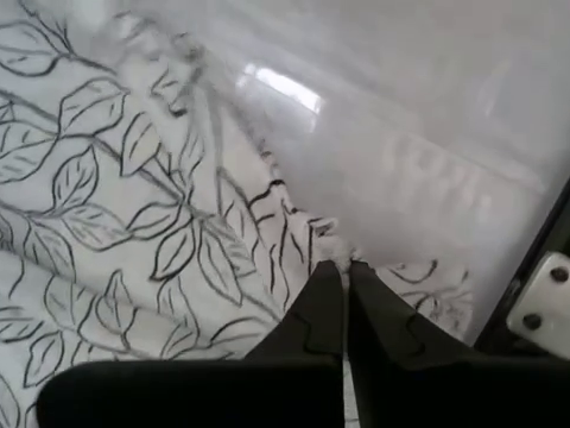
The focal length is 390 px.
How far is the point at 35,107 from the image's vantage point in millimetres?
232

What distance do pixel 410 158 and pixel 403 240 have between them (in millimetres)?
49

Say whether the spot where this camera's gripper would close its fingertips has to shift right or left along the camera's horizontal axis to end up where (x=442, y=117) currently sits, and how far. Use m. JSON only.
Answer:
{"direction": "right", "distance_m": 0.078}

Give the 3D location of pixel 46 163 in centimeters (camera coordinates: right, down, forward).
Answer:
(-13.9, -3.0, 23.1)

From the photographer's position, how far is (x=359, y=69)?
228 millimetres

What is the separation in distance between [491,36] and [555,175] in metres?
0.09

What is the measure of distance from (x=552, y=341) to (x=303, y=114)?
191mm

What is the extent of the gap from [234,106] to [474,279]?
0.18 meters

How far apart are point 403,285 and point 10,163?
24.2 centimetres

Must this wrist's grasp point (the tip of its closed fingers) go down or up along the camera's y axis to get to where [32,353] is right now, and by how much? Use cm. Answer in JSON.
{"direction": "down", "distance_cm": 6.5}

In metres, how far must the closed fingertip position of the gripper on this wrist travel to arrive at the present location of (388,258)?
0.13

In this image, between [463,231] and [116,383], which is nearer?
[116,383]

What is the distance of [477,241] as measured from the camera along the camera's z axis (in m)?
0.23

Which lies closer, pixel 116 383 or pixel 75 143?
pixel 116 383

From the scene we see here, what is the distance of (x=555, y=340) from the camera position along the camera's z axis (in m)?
0.20

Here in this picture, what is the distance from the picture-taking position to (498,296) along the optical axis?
8.85 inches

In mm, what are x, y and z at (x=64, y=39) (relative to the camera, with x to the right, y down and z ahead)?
(-129, -102, 230)

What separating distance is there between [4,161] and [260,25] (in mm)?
172

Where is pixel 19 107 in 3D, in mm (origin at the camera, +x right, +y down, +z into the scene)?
(-157, -63, 233)

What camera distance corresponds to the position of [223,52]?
0.771 ft

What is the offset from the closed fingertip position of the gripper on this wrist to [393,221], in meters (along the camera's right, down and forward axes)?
(0.050, -0.014, 0.120)

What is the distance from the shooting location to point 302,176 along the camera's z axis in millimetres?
233

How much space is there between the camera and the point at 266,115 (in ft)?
0.77

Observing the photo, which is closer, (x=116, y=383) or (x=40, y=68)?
(x=116, y=383)

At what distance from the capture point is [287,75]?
23.2 cm
